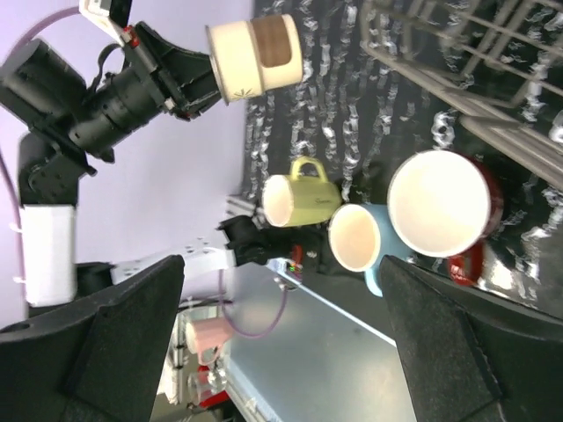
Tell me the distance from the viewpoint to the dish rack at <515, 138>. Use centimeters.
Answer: 22.6 centimeters.
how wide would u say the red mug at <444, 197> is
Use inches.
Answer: 4.5 inches.
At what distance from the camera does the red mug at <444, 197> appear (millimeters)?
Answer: 349 millimeters.
